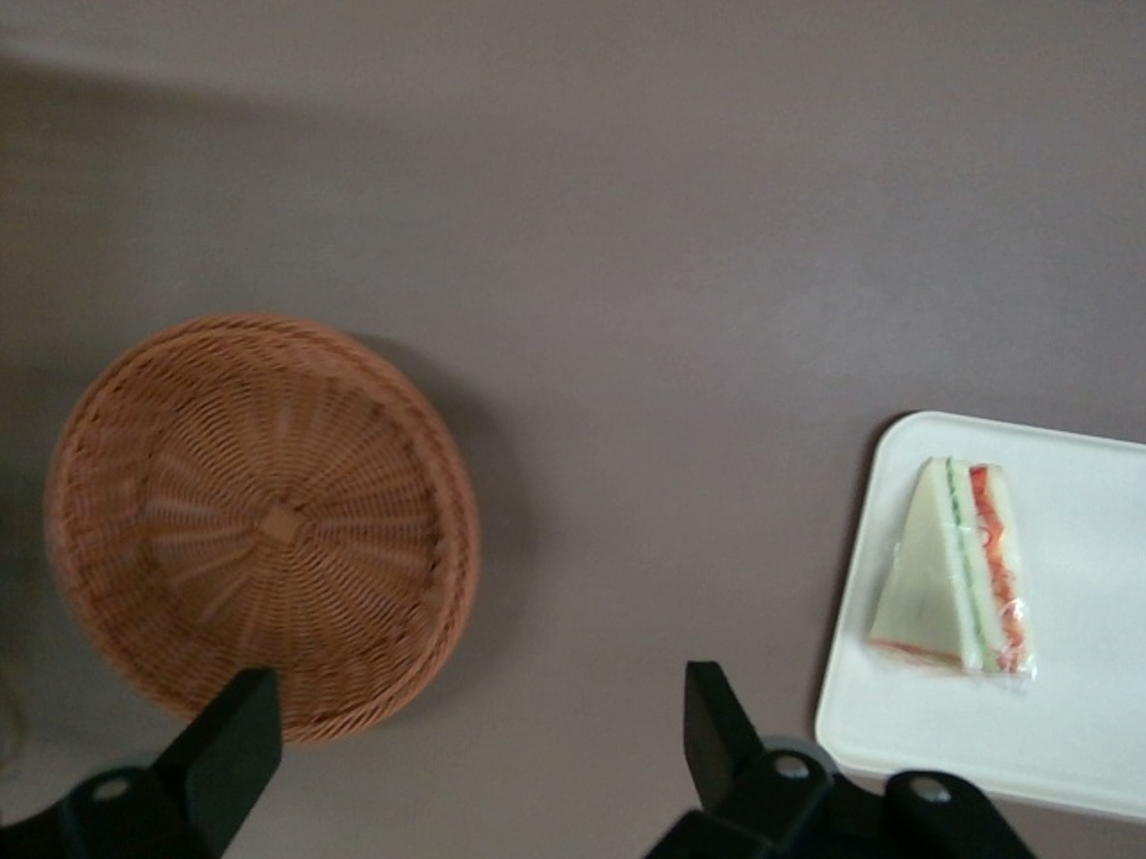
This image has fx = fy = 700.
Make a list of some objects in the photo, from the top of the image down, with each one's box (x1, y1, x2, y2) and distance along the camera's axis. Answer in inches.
- brown wicker basket: [47, 315, 480, 743]; 19.4 in
- white tray: [817, 412, 1146, 820]; 19.3 in
- wrapped sandwich: [870, 458, 1035, 676]; 18.5 in

